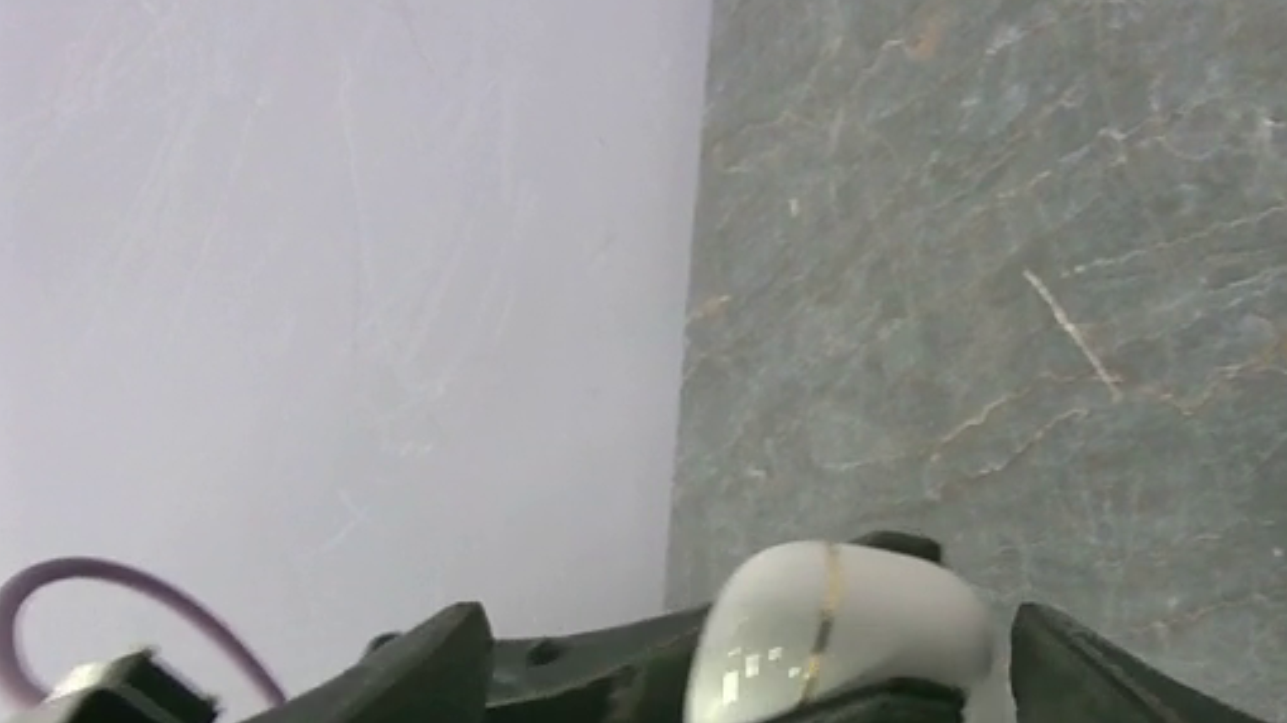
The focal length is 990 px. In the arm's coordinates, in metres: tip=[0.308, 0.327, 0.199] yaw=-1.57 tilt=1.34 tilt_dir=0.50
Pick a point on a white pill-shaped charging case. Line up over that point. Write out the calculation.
White pill-shaped charging case: at (815, 618)
Going straight down, the gripper lands at: (750, 625)
Error right in the picture: about 0.013 m
Error up in the picture: about 0.000 m
Picture right, in the arm's axes = (cos(yaw), sin(yaw)) = (cos(-1.57), sin(-1.57)) = (0.001, -1.000)
Picture up, in the arm's axes = (-sin(yaw), cos(yaw)) = (1.000, 0.001)
Move = error right * picture right + error up * picture up = 0.013 * (0.001, -1.000) + 0.000 * (1.000, 0.001) = (0.000, -0.013) m
New position = tip + move = (0.308, 0.327) + (0.000, -0.013) = (0.308, 0.314) m
Length of the move = sqrt(0.000^2 + (-0.013)^2) = 0.013 m
Already lined up (within 0.02 m)? 0.013 < 0.02, so yes
